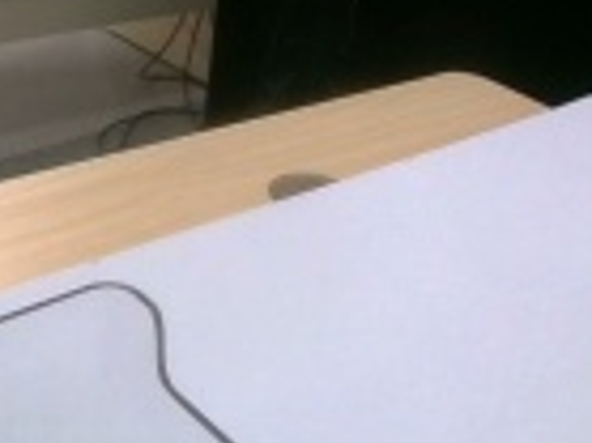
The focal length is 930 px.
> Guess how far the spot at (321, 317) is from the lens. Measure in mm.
361 mm
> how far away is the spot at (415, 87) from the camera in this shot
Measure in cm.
64.7 cm
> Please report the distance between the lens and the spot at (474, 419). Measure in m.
0.328 m
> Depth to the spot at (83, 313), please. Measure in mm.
182 mm
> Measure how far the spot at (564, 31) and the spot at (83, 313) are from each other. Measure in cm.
134.0 cm
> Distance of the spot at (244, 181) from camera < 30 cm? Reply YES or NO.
NO
